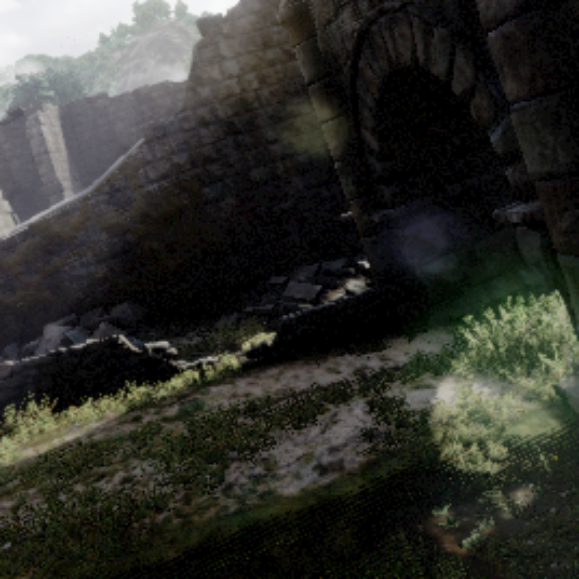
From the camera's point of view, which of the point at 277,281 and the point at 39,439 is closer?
the point at 39,439

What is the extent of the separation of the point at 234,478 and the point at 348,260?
331 inches

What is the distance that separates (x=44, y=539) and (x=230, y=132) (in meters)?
10.6

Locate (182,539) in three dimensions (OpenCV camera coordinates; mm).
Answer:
(-790, 1878, 5899)

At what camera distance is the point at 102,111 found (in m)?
33.6

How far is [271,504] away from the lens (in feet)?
19.9

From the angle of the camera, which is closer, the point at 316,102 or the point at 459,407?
the point at 459,407

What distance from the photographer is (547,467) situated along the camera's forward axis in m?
6.05

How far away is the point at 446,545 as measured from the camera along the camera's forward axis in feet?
18.3

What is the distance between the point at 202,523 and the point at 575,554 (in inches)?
113

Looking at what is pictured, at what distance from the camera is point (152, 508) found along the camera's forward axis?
639cm

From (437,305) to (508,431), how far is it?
3945mm

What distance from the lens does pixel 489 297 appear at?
1020 centimetres

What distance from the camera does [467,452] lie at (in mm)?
6158

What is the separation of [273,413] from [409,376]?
1.74m

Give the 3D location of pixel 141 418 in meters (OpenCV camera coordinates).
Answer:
(-1.72, 1.45, 8.89)

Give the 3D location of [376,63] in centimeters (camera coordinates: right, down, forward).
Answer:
(111, -285, 828)

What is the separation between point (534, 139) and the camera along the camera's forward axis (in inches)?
201

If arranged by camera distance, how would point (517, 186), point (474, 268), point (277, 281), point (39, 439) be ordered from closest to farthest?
point (517, 186) < point (39, 439) < point (474, 268) < point (277, 281)

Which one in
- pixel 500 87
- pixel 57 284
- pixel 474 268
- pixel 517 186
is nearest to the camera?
pixel 500 87

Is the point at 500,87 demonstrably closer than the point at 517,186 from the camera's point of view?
Yes

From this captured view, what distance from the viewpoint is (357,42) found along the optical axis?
839 centimetres

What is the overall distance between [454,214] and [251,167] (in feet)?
20.9
